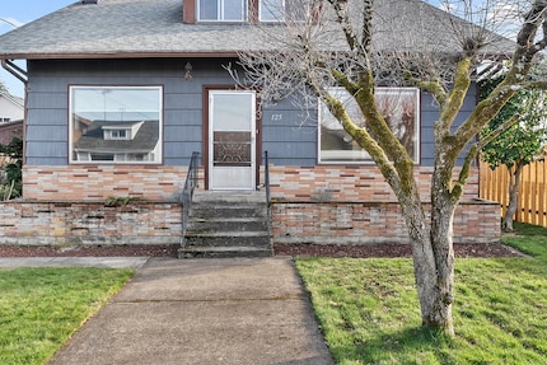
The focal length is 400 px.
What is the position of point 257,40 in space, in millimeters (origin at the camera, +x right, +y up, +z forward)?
(-319, 2783, 7628)

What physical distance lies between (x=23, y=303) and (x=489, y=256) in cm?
663

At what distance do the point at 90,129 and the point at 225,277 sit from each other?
187 inches

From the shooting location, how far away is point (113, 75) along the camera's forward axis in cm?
792

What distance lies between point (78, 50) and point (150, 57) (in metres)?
1.36

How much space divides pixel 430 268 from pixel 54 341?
10.8 feet

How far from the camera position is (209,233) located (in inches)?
266

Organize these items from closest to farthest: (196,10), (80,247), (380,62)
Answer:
(380,62)
(80,247)
(196,10)

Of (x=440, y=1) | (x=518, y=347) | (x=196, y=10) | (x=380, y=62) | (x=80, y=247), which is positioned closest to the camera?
(x=518, y=347)

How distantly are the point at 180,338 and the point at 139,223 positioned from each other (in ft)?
13.5

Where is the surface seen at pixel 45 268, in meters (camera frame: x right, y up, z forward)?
(-3.31, -1.24, 5.73)

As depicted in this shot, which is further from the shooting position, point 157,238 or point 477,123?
point 157,238

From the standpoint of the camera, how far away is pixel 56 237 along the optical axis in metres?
7.30

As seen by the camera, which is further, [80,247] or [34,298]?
[80,247]

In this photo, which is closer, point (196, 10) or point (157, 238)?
point (157, 238)

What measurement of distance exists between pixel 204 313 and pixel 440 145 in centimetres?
282

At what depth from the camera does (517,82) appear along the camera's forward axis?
359 cm

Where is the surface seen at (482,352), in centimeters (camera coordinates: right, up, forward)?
(162, -132, 324)

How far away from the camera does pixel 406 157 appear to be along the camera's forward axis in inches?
142

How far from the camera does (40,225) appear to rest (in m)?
7.30

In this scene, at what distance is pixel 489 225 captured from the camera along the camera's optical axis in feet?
24.5

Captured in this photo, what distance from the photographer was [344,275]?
17.7 ft

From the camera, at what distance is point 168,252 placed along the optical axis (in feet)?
22.3
